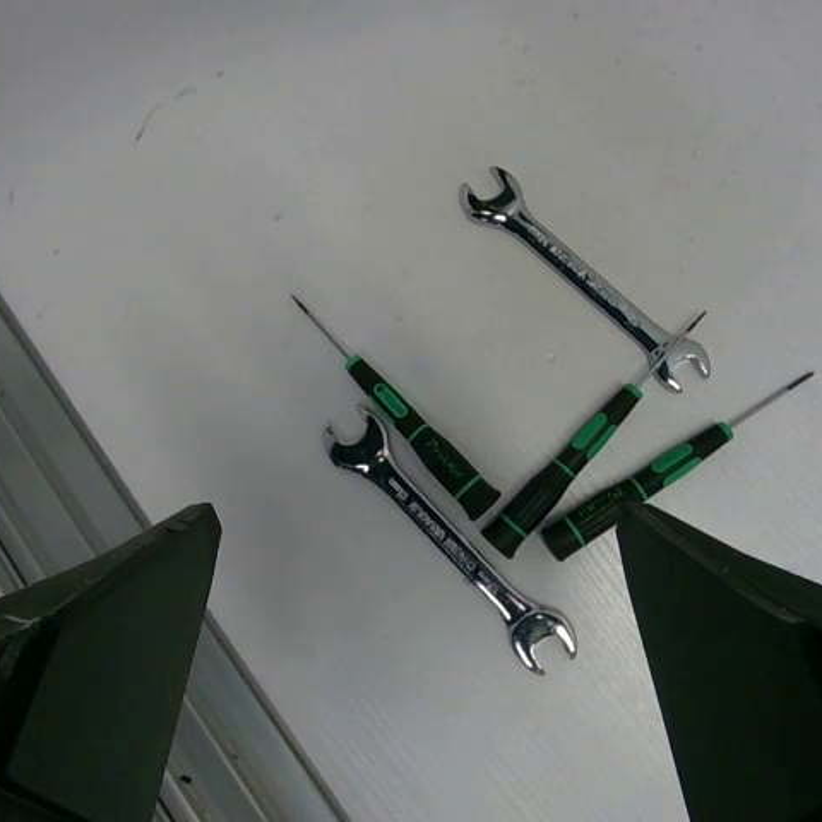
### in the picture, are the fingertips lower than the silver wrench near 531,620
no

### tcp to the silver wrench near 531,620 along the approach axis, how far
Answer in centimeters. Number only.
5.3

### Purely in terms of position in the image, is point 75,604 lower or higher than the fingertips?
lower

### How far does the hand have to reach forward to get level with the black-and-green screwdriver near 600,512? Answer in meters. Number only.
0.087

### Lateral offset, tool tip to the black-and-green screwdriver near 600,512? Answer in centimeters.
right 8.2

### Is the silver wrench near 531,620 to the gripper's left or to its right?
right

